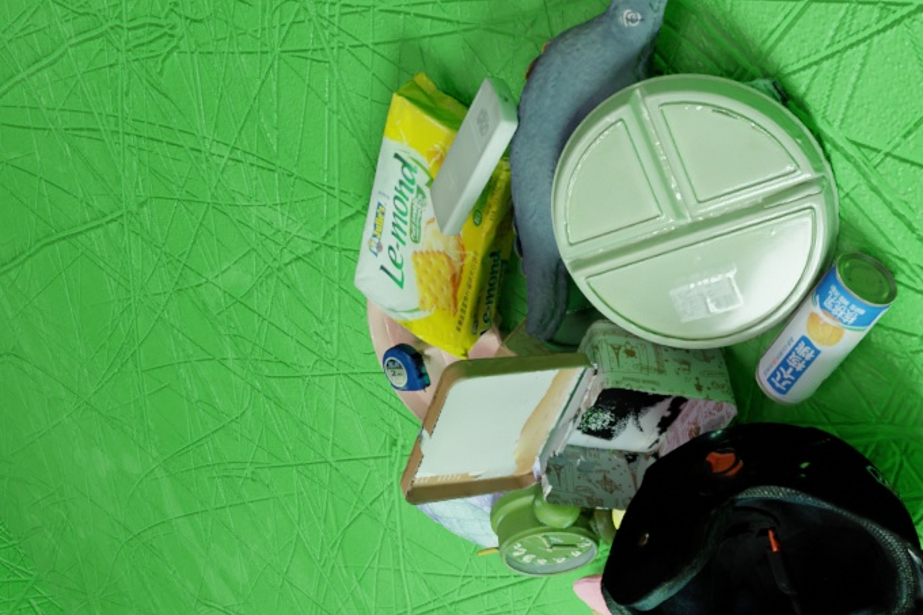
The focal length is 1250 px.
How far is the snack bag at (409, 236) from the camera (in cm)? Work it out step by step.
Opposite edges: (465, 108), (418, 338)
True size parallel to the image plane ≈ 22.8 cm
Size in pixels = √((465 - 418)² + (338 - 108)²) = 235 px
Distance = focal length × true size / size in pixels = 1250 × 22.8 / 235 = 121.3 cm
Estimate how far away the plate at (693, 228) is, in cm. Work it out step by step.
Opposite edges: (550, 210), (838, 210)
True size parallel to the image plane ≈ 22.6 cm
Size in pixels = 838 - 550 = 288 px
Distance = focal length × true size / size in pixels = 1250 × 22.6 / 288 = 98.1 cm
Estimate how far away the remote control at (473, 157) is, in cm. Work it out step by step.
Opposite edges: (505, 92), (437, 225)
True size parallel to the image plane ≈ 13.0 cm
Size in pixels = √((505 - 437)² + (225 - 92)²) = 149 px
Distance = focal length × true size / size in pixels = 1250 × 13.0 / 149 = 109.1 cm
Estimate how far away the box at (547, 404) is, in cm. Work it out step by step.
Opposite edges: (428, 410), (732, 418)
True size parallel to the image plane ≈ 26.4 cm
Size in pixels = √((732 - 428)² + (418 - 410)²) = 304 px
Distance = focal length × true size / size in pixels = 1250 × 26.4 / 304 = 108.6 cm
